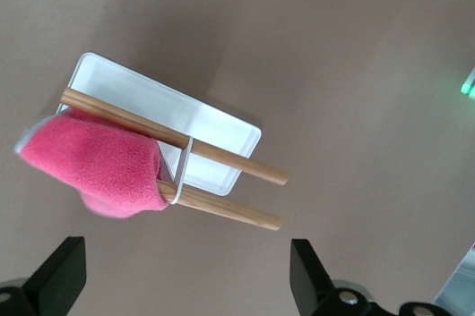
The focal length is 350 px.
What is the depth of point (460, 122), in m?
0.561
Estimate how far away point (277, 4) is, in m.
0.416
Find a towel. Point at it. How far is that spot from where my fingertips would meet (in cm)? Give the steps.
Where the fingertips would meet: at (189, 244), depth ≈ 16.4 cm
Towel: at (106, 160), depth ≈ 27.1 cm
Ahead = object depth - fingertip depth = 27.1 - 16.4 = 10.7 cm
Right of the fingertips ≈ -7.2 cm
Down from the fingertips ≈ -2.5 cm
Straight-line distance = √(ahead² + right² + down²) = √(10.7² + (-7.2)² + (-2.5)²) = 13.1 cm
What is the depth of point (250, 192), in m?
0.490
